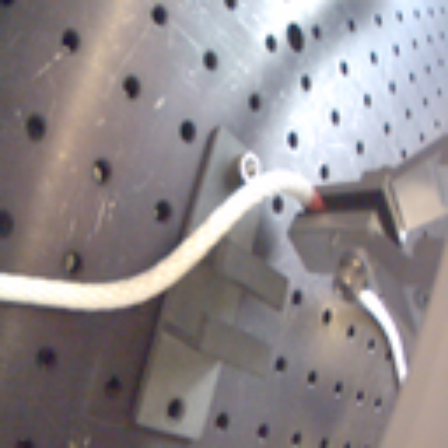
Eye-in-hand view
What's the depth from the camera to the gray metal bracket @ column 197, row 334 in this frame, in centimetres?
Roughly 10.6 centimetres.
